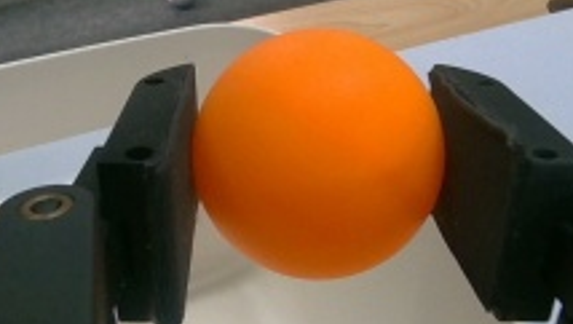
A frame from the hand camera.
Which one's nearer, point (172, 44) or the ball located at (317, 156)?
the ball located at (317, 156)
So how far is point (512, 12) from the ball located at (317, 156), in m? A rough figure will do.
around 0.48 m
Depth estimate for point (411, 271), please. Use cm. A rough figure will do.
around 18 cm
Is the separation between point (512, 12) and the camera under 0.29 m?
no
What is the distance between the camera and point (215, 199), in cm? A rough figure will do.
around 10 cm
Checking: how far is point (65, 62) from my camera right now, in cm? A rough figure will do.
around 19 cm
